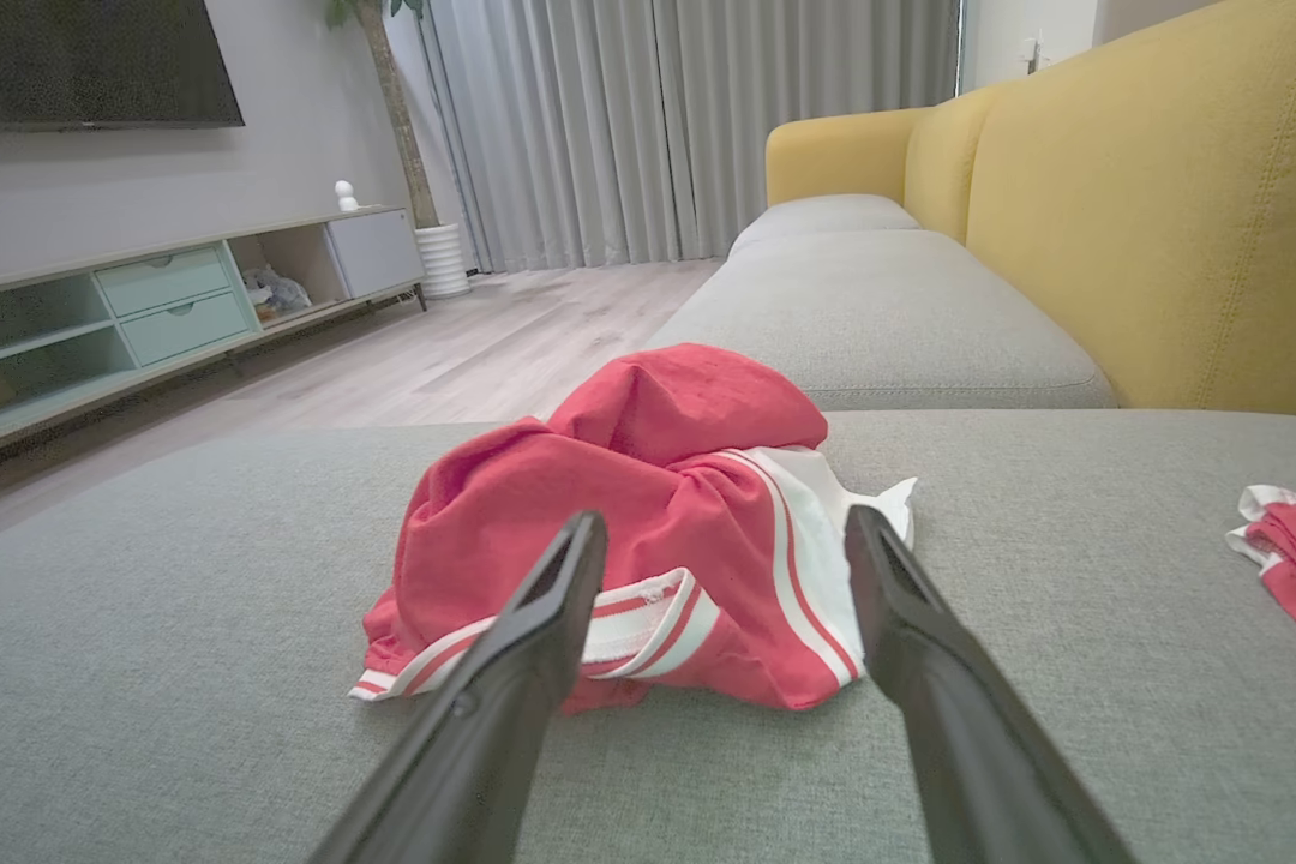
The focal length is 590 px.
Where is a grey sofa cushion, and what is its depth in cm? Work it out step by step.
Position in the image: (868, 310)
Edges: (668, 322), (1046, 318)
Apparent size = √((1046 − 668)² + (322 − 318)²) = 378 px
Physical size ≈ 49.9 cm
Depth = focal length × physical size ÷ apparent size = 590 × 49.9 ÷ 378 = 77.9 cm
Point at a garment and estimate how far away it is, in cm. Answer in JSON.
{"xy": [676, 442], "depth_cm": 23.7}
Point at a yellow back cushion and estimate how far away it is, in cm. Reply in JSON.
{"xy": [1225, 199], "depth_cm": 48.2}
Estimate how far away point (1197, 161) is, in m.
0.51
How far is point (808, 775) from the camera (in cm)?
19.3
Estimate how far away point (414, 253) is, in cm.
280.6
